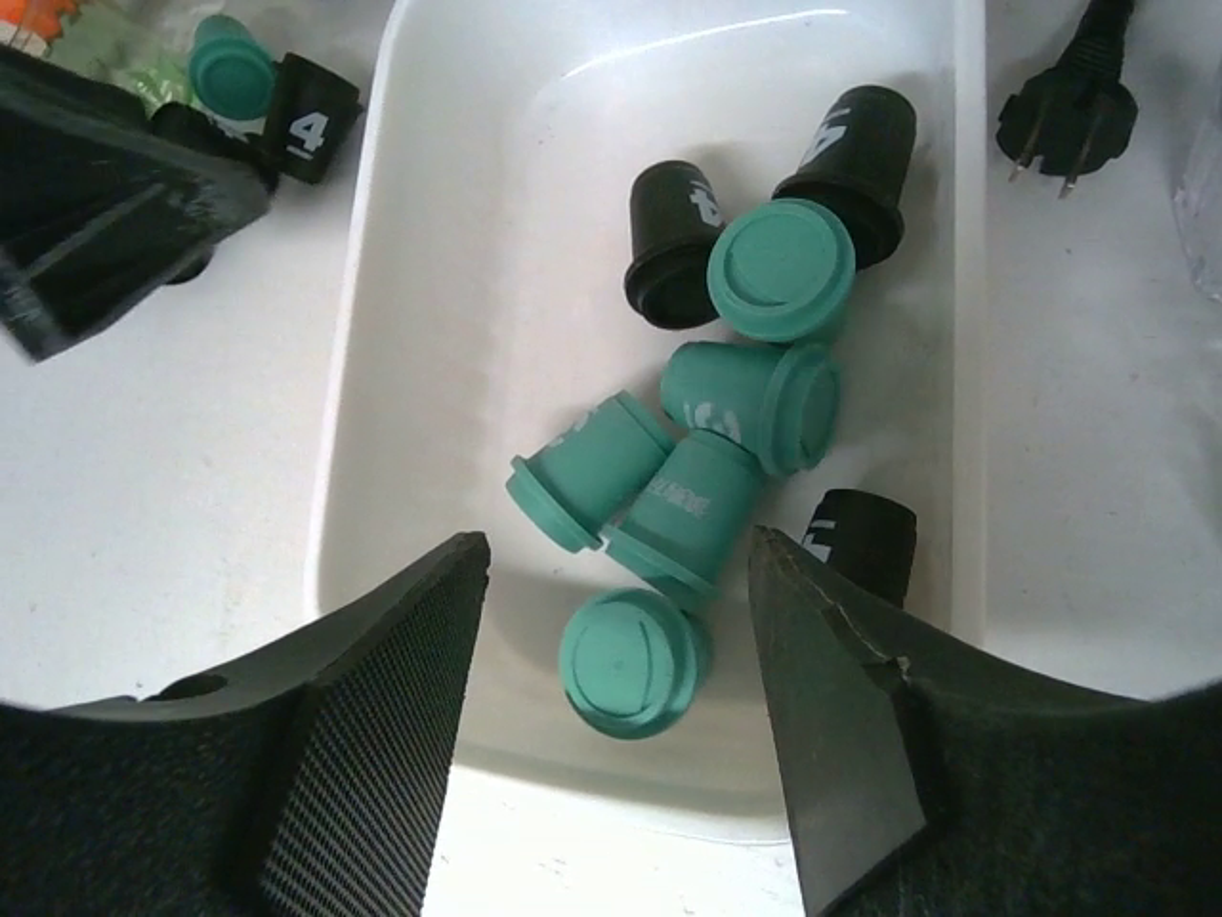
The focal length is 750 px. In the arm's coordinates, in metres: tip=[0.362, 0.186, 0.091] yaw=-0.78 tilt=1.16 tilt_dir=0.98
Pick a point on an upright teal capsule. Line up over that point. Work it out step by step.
Upright teal capsule: at (634, 660)
Spot straight below the gripper: (667, 573)
Offset right in the image ~ -0.006 m
Offset up in the image ~ -0.021 m
Image right, in the arm's axes = (cos(yaw), sin(yaw)) = (cos(-0.78), sin(-0.78)) = (0.711, -0.703)
Image up, in the arm's axes = (-sin(yaw), cos(yaw)) = (0.703, 0.711)
Move = offset right * image right + offset up * image up = -0.006 * (0.711, -0.703) + (-0.021) * (0.703, 0.711) = (-0.019, -0.011) m
Goal = tip + move = (0.362, 0.186) + (-0.019, -0.011) = (0.343, 0.175) m
Distance to move = sqrt((-0.019)**2 + (-0.011)**2) = 0.022 m
Already lined up (within 0.02 m)? 0.022 >= 0.02, so no
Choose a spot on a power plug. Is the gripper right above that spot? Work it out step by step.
Power plug: at (1068, 106)
Spot straight below the gripper: (667, 573)
Offset right in the image ~ 0.104 m
Offset up in the image ~ 0.110 m
Image right, in the arm's axes = (cos(yaw), sin(yaw)) = (cos(-0.78), sin(-0.78)) = (0.711, -0.703)
Image up, in the arm's axes = (-sin(yaw), cos(yaw)) = (0.703, 0.711)
Move = offset right * image right + offset up * image up = 0.104 * (0.711, -0.703) + 0.110 * (0.703, 0.711) = (0.151, 0.005) m
Goal = tip + move = (0.362, 0.186) + (0.151, 0.005) = (0.513, 0.191) m
Distance to move = sqrt(0.151**2 + 0.005**2) = 0.151 m
Lined up (within 0.02 m)? 0.151 >= 0.02, so no
